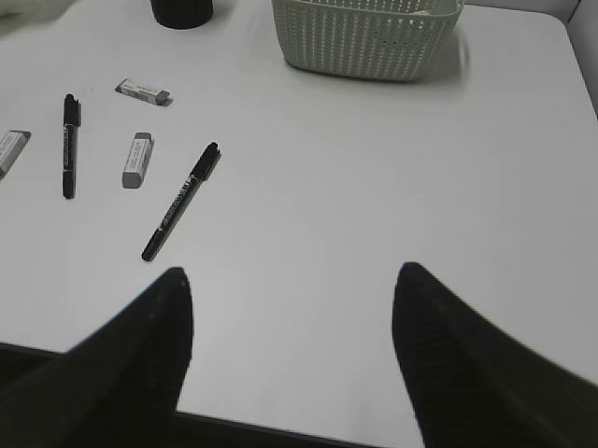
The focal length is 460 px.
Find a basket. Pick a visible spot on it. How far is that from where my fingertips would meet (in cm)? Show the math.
Where the fingertips would meet: at (296, 302), depth ≈ 12.1 cm
Basket: at (364, 38), depth ≈ 47.8 cm
Ahead = object depth - fingertip depth = 47.8 - 12.1 = 35.7 cm
Right of the fingertips ≈ 6.7 cm
Down from the fingertips ≈ -20.0 cm
Total distance = √(ahead² + right² + down²) = √(35.7² + 6.7² + (-20.0)²) = 41.5 cm
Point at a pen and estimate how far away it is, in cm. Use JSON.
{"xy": [179, 200], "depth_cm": 40.2}
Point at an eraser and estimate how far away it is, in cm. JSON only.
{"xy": [136, 159], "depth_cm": 42.6}
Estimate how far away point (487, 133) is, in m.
0.474
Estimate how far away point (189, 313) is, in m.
0.115
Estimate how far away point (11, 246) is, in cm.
37.8
